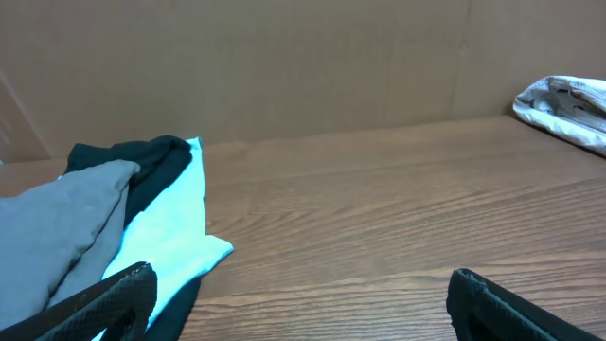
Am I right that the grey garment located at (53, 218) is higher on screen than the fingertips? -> yep
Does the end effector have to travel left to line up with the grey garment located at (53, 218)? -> yep
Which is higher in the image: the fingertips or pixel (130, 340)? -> the fingertips
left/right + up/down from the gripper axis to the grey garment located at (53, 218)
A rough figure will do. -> 0.29 m left, 0.13 m down
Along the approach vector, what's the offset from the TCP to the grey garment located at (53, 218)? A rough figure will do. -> roughly 0.22 m
